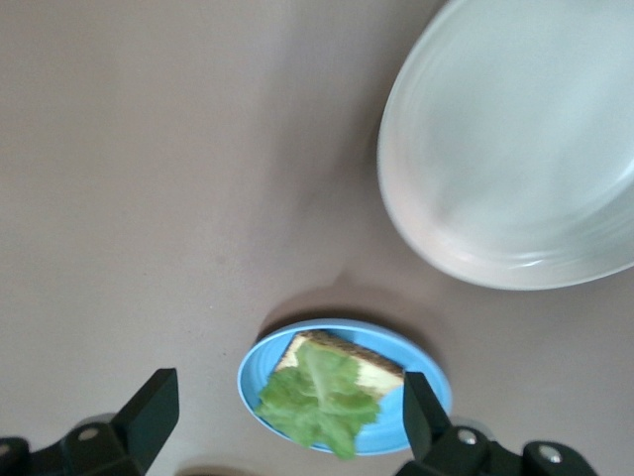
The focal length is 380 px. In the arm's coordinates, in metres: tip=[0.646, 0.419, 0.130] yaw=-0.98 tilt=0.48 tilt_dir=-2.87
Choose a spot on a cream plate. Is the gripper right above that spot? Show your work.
Cream plate: pixel (507, 136)
Where the gripper would land: (334, 217)
Error right in the picture ≈ 0.104 m
Error up in the picture ≈ 0.067 m
Picture right, in the arm's axes = (cos(yaw), sin(yaw)) = (cos(-0.98), sin(-0.98)) = (0.557, -0.830)
Picture up, in the arm's axes = (-sin(yaw), cos(yaw)) = (0.830, 0.557)
Move = error right · picture right + error up · picture up = 0.104 · (0.557, -0.830) + 0.067 · (0.830, 0.557) = (0.114, -0.049) m
Target = tip + move = (0.646, 0.419) + (0.114, -0.049) = (0.760, 0.370) m
Length of the move = √(0.114² + (-0.049)²) = 0.124 m
Lined up (within 0.02 m)? 0.124 ≥ 0.02, so no
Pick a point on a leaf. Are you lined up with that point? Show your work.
Leaf: pixel (313, 402)
Where the gripper would land: (334, 217)
Error right in the picture ≈ -0.011 m
Error up in the picture ≈ -0.180 m
Picture right, in the arm's axes = (cos(yaw), sin(yaw)) = (cos(-0.98), sin(-0.98)) = (0.557, -0.830)
Picture up, in the arm's axes = (-sin(yaw), cos(yaw)) = (0.830, 0.557)
Move = error right · picture right + error up · picture up = -0.011 · (0.557, -0.830) + (-0.180) · (0.830, 0.557) = (-0.156, -0.091) m
Target = tip + move = (0.646, 0.419) + (-0.156, -0.091) = (0.490, 0.328) m
Length of the move = √((-0.156)² + (-0.091)²) = 0.181 m
Lined up (within 0.02 m)? 0.181 ≥ 0.02, so no
